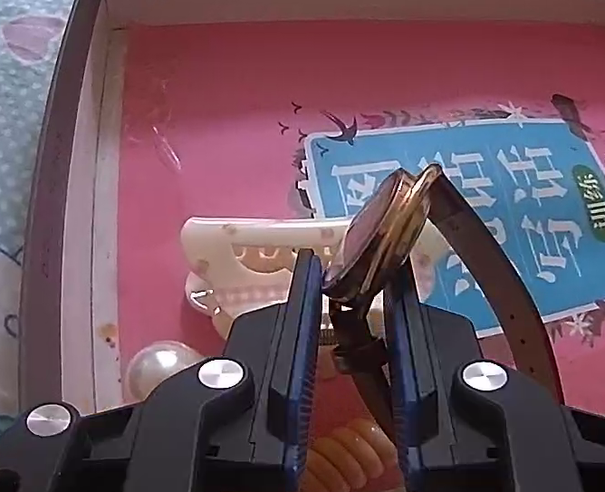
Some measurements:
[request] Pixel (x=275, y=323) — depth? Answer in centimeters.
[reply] It's roughly 10 cm from the lens.
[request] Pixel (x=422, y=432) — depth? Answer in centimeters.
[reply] It's roughly 8 cm from the lens.
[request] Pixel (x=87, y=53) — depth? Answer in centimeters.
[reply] It's roughly 18 cm from the lens.
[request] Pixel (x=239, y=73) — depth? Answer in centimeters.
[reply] It's roughly 21 cm from the lens.
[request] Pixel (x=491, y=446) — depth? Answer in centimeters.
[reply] It's roughly 7 cm from the lens.
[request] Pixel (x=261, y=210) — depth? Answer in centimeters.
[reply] It's roughly 19 cm from the lens.
